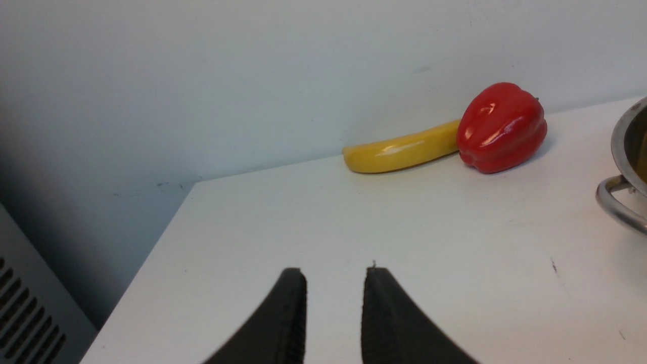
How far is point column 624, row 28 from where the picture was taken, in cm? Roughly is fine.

49 cm

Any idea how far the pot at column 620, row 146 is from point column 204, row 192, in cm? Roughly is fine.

46 cm

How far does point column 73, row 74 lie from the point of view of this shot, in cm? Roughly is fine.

55 cm

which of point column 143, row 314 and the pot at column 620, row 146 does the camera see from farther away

Point column 143, row 314

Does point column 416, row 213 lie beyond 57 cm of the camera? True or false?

False

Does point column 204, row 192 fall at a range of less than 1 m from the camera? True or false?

True

